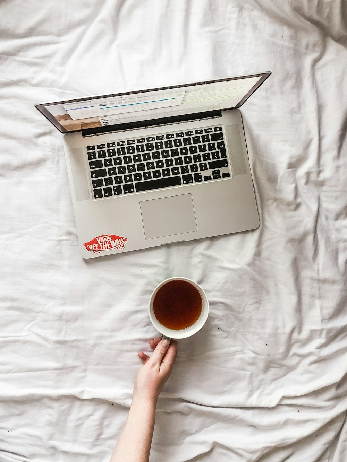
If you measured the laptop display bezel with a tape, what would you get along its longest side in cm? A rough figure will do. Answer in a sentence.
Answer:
The span of the laptop display bezel along its longest direction is 39cm.
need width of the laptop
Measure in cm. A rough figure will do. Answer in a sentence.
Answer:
The estimated width of the laptop is 33cm.
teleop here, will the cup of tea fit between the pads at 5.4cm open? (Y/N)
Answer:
N.
